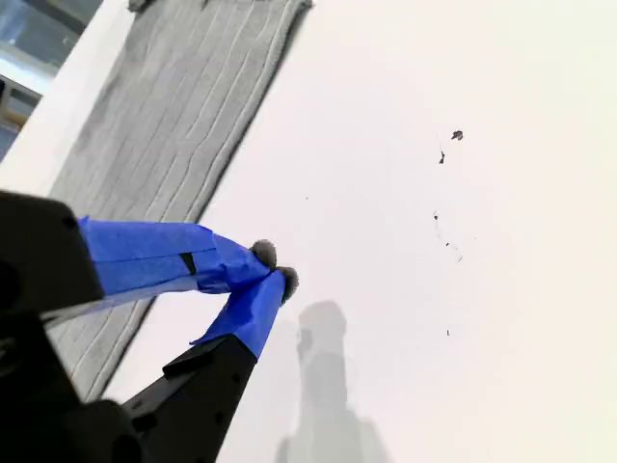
Question: is the towel at (164, 125) further away than 20 cm from cam
Answer: Yes.

Question: please estimate depth for point (332, 41)
Answer: Roughly 22.0 cm.

Question: Depth of point (254, 95) minus depth of point (437, 173)?
Answer: Roughly 10.1 cm.

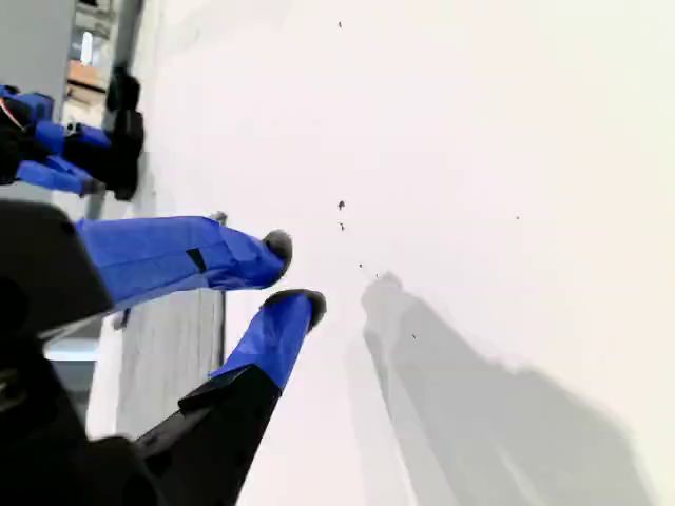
Question: is point (579, 52) further away than 20 cm from cam
Answer: No.

Question: please estimate depth for the towel at (174, 358)
Answer: Roughly 35.7 cm.

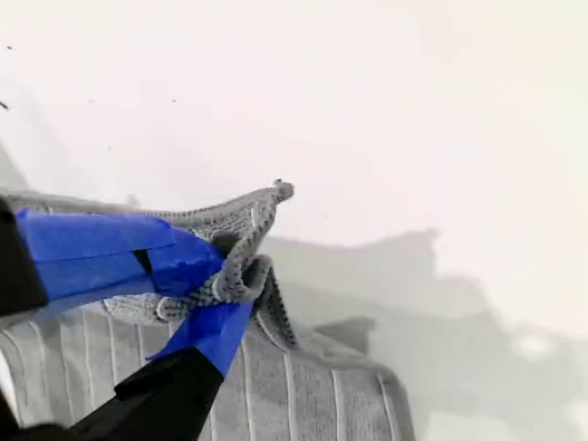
Question: is the bare table at (427, 74) further away than 41 cm from cam
Answer: No.

Question: please estimate depth for point (466, 112)
Answer: Roughly 18.5 cm.

